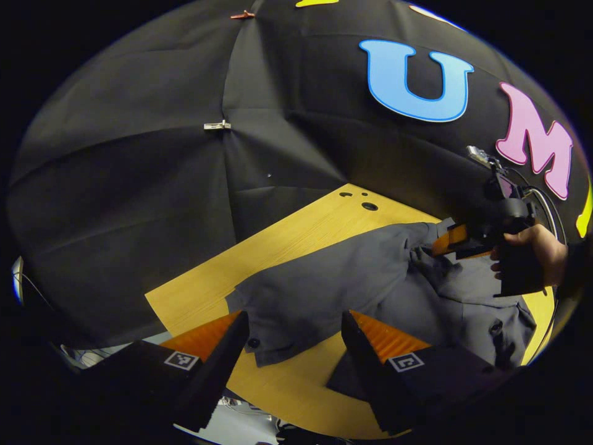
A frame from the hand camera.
closer: the wooden table at column 285, row 235 or the surface at column 345, row 99: The wooden table at column 285, row 235.
more distant: the surface at column 411, row 118 or the surface at column 228, row 122: The surface at column 228, row 122.
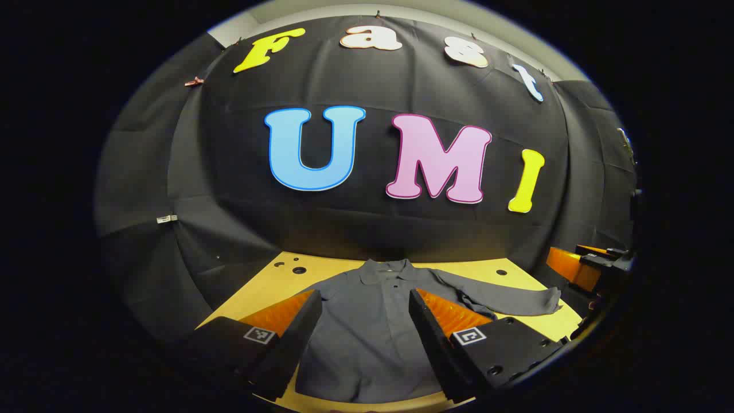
closer: the surface at column 340, row 148 or the dark grey long-sleeved shirt at column 367, row 332: The dark grey long-sleeved shirt at column 367, row 332.
more distant: the surface at column 410, row 264 or the surface at column 374, row 304: The surface at column 410, row 264.
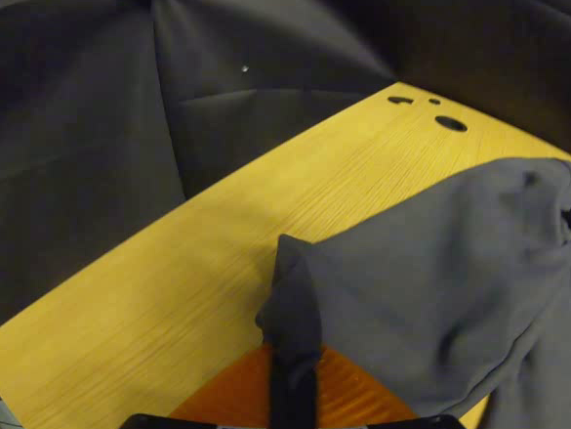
closer: the surface at column 94, row 334 or the surface at column 411, row 123: The surface at column 94, row 334.
more distant: the surface at column 71, row 234 or the surface at column 53, row 328: The surface at column 71, row 234.
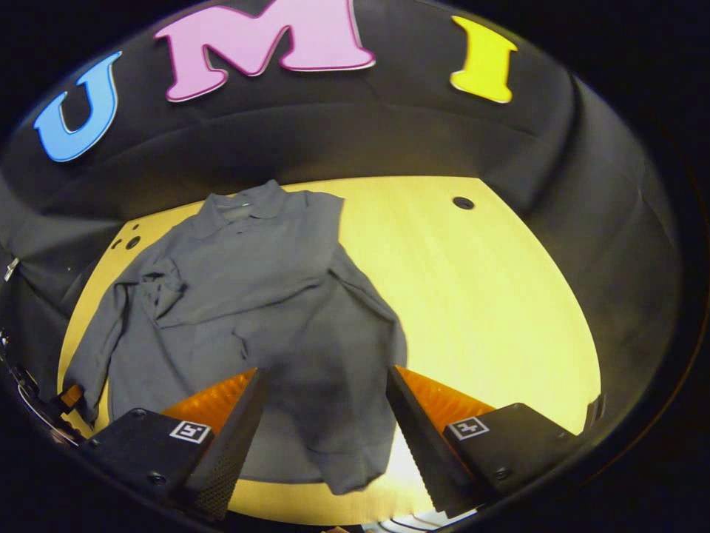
closer: the surface at column 333, row 163 or the whole garment at column 245, row 312: The whole garment at column 245, row 312.
more distant: the surface at column 359, row 431 or the surface at column 174, row 292: The surface at column 174, row 292.
